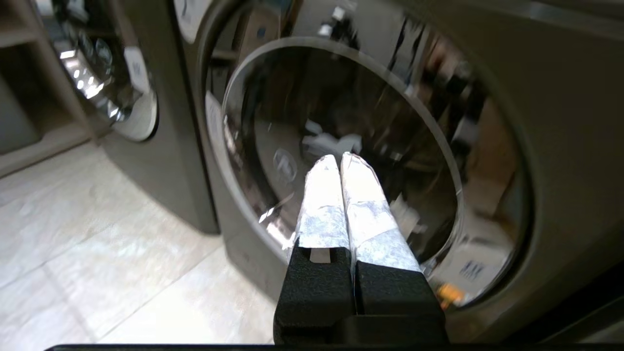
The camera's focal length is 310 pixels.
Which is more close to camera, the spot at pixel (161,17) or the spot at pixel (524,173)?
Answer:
the spot at pixel (524,173)
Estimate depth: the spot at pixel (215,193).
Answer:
~72.9 cm
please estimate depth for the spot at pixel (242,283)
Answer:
~93.0 cm
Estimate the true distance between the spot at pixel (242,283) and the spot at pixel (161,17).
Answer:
~70.8 cm
